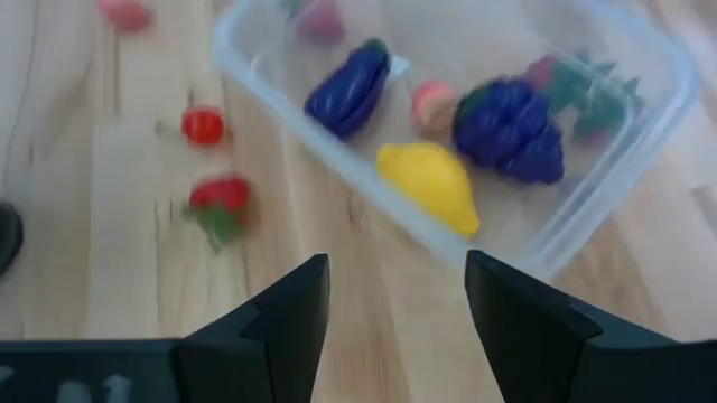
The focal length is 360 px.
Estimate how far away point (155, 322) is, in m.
0.207
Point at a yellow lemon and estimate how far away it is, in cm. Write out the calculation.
Pixel: (421, 168)
Endpoints: (387, 144), (474, 207)
Span in the image = sqrt((474 - 387)^2 + (207 - 144)^2) = 107 px
Real span: about 5.4 cm
Depth = focal length * real span / span in the image = 360 * 5.4 / 107 = 18.2 cm
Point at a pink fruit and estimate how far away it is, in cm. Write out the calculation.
Pixel: (319, 28)
Endpoints: (298, 22), (342, 22)
Span in the image = 342 - 298 = 44 px
Real span: about 3.3 cm
Depth = focal length * real span / span in the image = 360 * 3.3 / 44 = 27.0 cm
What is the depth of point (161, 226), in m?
0.225
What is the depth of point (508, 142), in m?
0.174
